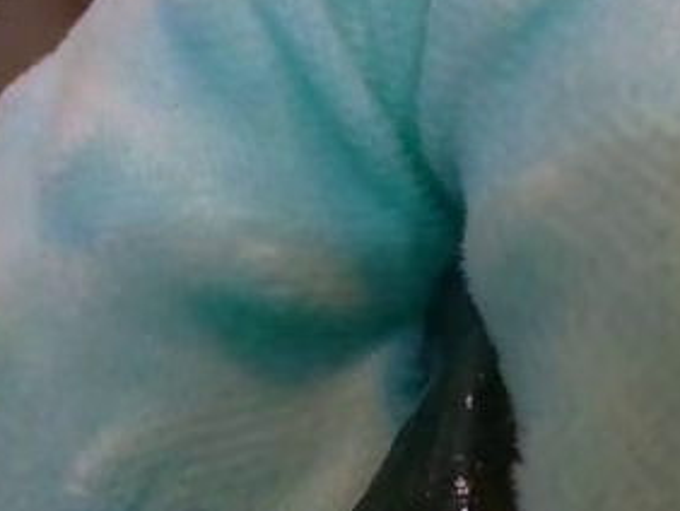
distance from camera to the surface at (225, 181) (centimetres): 9.0
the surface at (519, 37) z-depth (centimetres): 7.0
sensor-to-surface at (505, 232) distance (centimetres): 6.6
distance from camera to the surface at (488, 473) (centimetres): 6.5
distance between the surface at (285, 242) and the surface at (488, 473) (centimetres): 3.2
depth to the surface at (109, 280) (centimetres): 9.1
